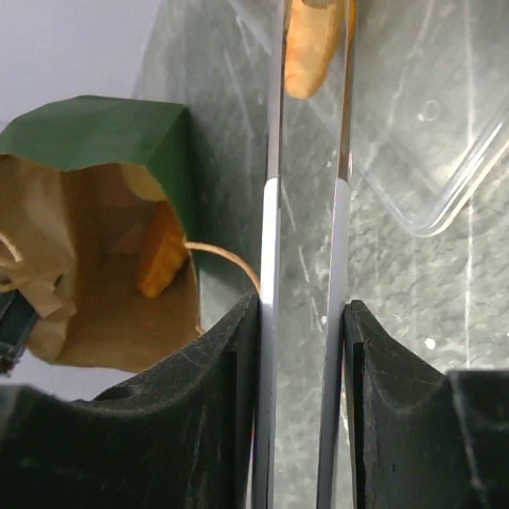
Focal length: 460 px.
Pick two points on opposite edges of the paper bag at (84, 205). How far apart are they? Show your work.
Actual size: about 24.8 cm
Edge pixels: (80, 96), (91, 366)
Apparent size = sqrt((91 - 80)^2 + (366 - 96)^2) = 270 px
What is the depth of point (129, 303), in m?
0.48
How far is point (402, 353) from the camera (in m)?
0.10
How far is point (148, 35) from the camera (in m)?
0.65
